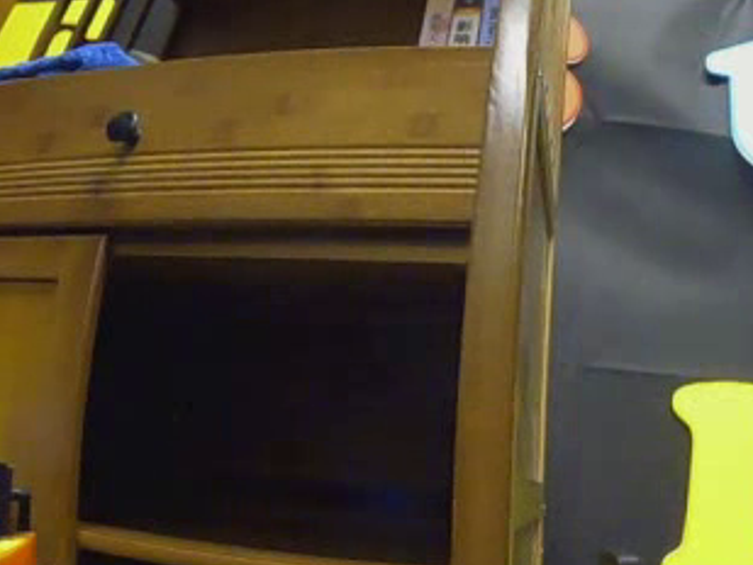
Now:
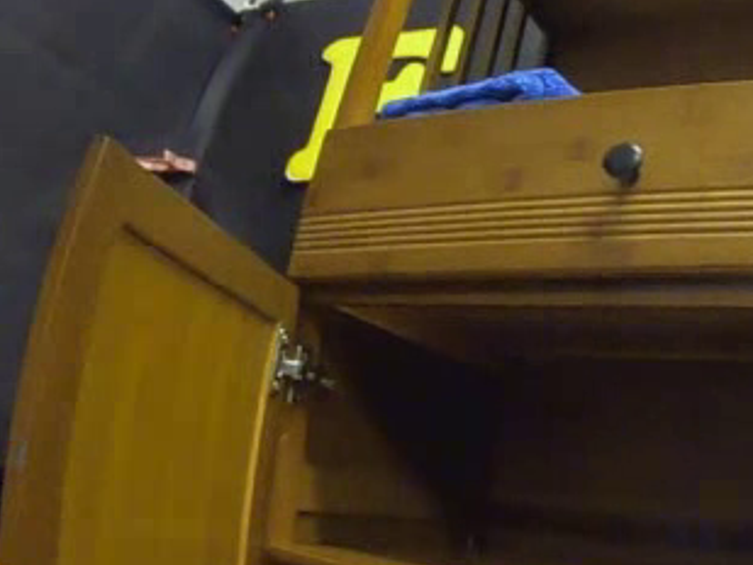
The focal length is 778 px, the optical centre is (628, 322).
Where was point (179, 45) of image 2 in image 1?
out of view
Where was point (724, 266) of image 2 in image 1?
[185, 220]
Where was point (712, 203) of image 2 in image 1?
[192, 164]
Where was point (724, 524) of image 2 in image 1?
[278, 479]
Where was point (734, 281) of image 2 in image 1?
[196, 234]
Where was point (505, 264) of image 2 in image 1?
[28, 219]
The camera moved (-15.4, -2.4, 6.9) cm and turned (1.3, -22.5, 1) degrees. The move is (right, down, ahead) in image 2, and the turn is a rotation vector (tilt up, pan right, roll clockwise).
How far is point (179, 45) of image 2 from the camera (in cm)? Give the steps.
Match in image 1: out of view, so can't triangulate
Estimated depth ≈ 110.0 cm
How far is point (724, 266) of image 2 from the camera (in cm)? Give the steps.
Match in image 1: (185, 220)
Lens distortion: too large to triangulate
Estimated depth ≈ 45.3 cm
